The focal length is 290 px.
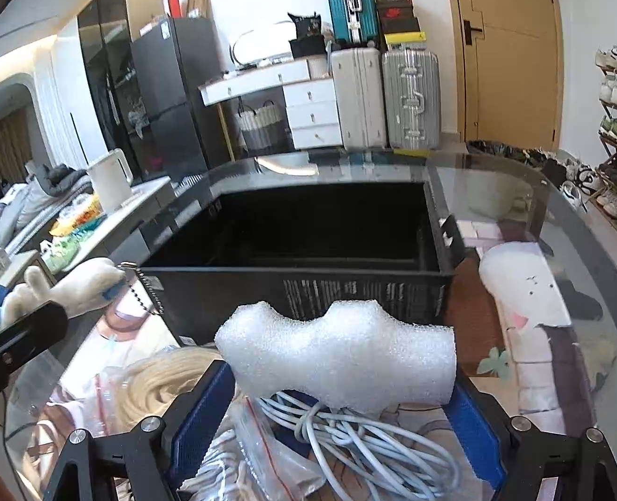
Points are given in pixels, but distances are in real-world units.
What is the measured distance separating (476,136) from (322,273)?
8.055 feet

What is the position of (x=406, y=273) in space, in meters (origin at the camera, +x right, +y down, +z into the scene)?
(0.039, 0.009, 0.110)

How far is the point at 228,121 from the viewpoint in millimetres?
2181

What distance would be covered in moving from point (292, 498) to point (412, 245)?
196mm

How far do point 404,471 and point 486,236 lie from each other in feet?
0.777

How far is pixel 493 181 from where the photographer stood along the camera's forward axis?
14.70 inches

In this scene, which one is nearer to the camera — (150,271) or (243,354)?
(243,354)

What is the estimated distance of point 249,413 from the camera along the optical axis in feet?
0.398

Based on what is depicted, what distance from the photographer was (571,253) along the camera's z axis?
0.210 meters

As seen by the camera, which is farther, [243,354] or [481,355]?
[481,355]

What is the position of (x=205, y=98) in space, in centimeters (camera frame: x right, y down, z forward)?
(-79.3, -117.3, 188.0)

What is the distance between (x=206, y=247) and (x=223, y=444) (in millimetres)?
156

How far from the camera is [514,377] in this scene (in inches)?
5.14

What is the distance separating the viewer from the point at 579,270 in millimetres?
188

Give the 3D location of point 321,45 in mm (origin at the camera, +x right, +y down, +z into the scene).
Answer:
(45, -1374, 1559)

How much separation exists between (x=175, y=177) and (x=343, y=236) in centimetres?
255.3

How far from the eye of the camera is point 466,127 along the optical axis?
193.0 cm

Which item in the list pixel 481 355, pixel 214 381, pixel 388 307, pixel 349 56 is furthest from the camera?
pixel 349 56

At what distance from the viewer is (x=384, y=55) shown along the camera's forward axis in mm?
1435

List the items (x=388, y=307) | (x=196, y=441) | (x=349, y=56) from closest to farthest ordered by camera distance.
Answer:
(x=196, y=441) < (x=388, y=307) < (x=349, y=56)

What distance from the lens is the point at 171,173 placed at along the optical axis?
7.687 feet

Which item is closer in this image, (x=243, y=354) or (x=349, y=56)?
(x=243, y=354)

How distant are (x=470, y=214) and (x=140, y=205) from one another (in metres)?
1.032
